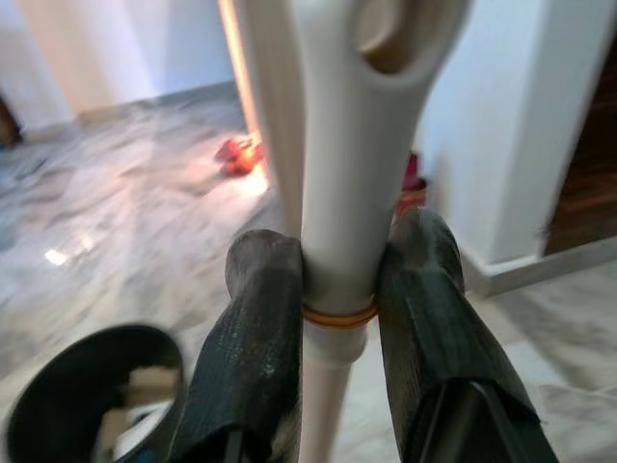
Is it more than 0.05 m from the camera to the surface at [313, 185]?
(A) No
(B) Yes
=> B
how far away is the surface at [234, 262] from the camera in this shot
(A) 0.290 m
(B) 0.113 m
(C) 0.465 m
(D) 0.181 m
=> B
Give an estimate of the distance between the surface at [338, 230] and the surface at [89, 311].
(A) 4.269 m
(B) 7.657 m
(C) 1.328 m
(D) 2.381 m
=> C
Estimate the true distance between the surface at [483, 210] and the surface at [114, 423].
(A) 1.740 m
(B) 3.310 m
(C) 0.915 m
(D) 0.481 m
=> C
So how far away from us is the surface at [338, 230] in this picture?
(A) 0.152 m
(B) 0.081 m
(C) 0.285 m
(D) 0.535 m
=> B
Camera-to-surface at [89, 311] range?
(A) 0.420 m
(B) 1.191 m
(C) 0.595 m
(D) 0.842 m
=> B
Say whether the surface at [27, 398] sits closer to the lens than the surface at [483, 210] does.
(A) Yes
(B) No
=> A
